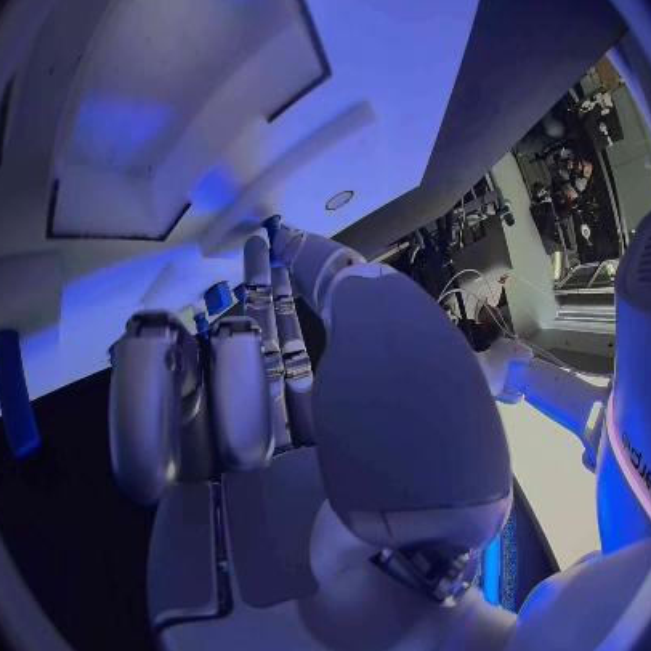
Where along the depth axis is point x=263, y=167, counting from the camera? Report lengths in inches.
3.4 inches.
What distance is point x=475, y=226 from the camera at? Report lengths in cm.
118.0 centimetres.
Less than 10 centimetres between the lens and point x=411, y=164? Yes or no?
No.
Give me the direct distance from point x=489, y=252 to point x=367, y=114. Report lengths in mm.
1569 millimetres.
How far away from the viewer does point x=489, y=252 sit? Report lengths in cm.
116.6 centimetres.
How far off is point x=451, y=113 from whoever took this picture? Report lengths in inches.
4.0 inches.
